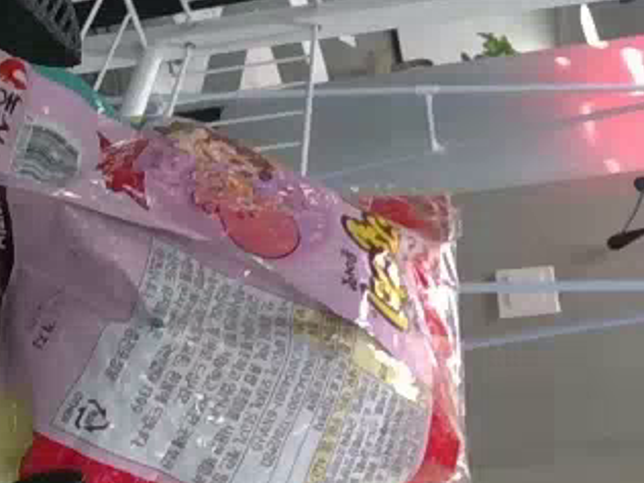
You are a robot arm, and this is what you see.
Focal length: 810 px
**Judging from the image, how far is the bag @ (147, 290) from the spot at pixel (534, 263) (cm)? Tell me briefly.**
Looks like 149.9 cm.

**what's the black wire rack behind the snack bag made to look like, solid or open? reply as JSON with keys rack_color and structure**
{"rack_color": "white, not black", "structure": "open wire bars"}

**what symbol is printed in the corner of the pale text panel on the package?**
recycling arrows in a triangle

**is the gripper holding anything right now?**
Can't tell for sure, a snack bag is right up close but no fingers are clearly seen gripping it.

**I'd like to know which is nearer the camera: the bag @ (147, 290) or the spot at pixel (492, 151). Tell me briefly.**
The bag @ (147, 290) is the nearer one.

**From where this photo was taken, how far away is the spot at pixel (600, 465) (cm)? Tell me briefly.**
The camera is 134.5 cm from the spot at pixel (600, 465).

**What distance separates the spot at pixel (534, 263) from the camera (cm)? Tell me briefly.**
I'd say 161.5 cm.

